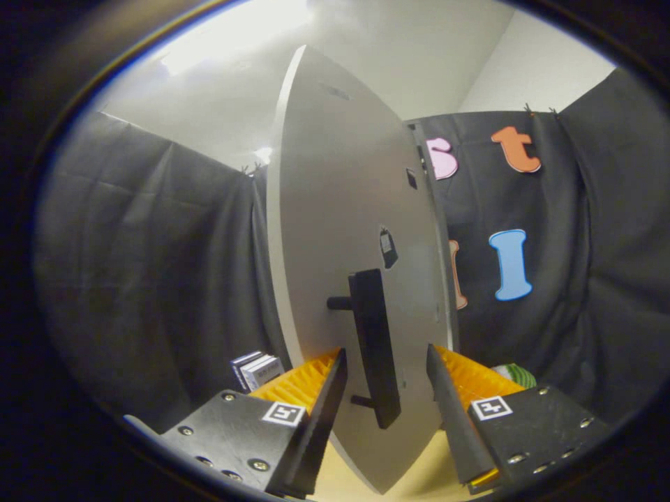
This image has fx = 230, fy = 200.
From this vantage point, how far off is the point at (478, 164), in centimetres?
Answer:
Looks like 71.0 centimetres.
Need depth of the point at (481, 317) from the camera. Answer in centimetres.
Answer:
The camera is 70.8 centimetres from the point at (481, 317).
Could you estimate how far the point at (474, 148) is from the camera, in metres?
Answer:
0.713 metres from the camera.
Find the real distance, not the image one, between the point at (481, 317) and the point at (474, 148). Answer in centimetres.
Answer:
About 79.3 centimetres.
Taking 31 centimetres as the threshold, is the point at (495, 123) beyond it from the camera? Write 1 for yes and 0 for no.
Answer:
1
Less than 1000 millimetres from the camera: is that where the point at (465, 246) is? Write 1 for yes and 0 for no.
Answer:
1
